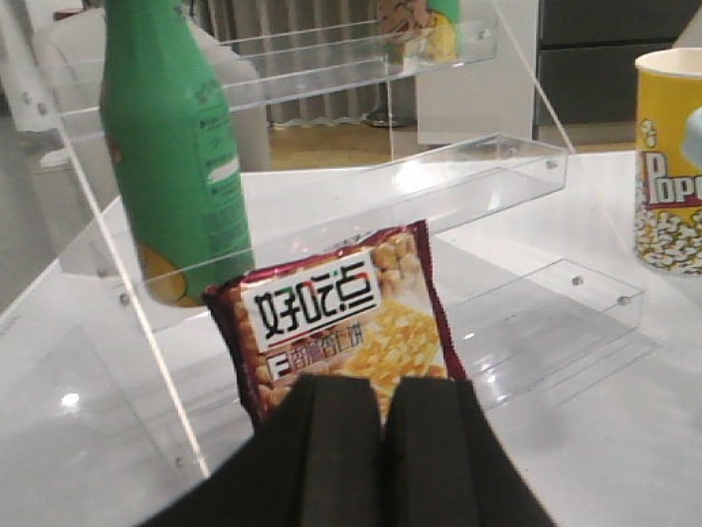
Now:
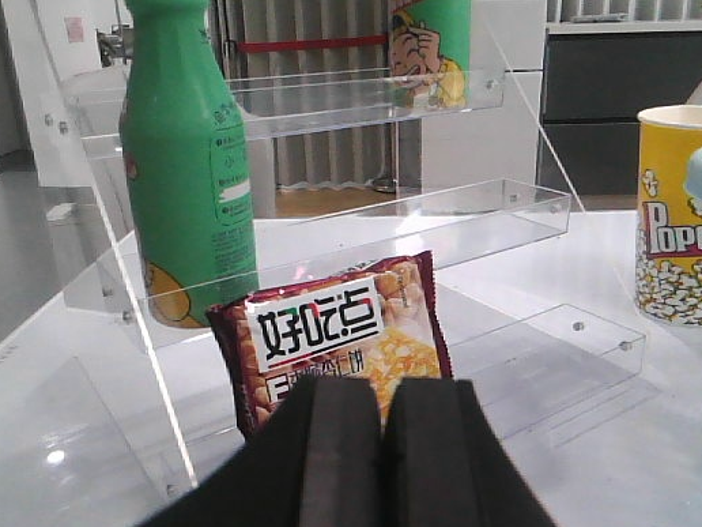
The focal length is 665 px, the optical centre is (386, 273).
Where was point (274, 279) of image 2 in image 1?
[269, 255]
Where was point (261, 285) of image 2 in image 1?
[257, 262]
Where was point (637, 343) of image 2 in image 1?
[636, 298]
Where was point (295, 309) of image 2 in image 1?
[292, 288]
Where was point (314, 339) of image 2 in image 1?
[312, 316]
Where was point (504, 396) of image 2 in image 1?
[503, 356]
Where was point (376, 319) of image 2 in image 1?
[373, 292]
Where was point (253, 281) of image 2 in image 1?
[248, 258]
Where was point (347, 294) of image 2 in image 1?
[343, 270]
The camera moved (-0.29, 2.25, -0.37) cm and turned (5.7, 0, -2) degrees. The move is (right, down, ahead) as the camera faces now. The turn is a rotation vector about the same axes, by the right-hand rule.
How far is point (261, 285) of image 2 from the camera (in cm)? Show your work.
Same point in image 1: (257, 262)
Lens distortion: small
Without the rotation = (257, 262) rotated by (-5.7, 0, 2) degrees = (256, 324)
Parallax in y = 324 - 285 = 39 px
Pixels from centre = 324 - 273 = 51 px
Depth = (focal length * move down - pixels from centre * move ahead) / parallax = (665 * 2.25 - 51 * (-0.37)) / 39 = (1496.25 - (-18.87)) / 39 = 1515.12 / 39 = 38.8 cm
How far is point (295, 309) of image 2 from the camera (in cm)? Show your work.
Same point in image 1: (292, 288)
Lens distortion: small
Without the rotation = (292, 288) rotated by (-5.7, 0, 2) degrees = (290, 351)
Parallax in y = 351 - 309 = 42 px
Pixels from centre = 351 - 273 = 78 px
Depth = (focal length * move down - pixels from centre * move ahead) / parallax = (665 * 2.25 - 78 * (-0.37)) / 42 = (1496.25 - (-28.86)) / 42 = 1525.11 / 42 = 36.3 cm
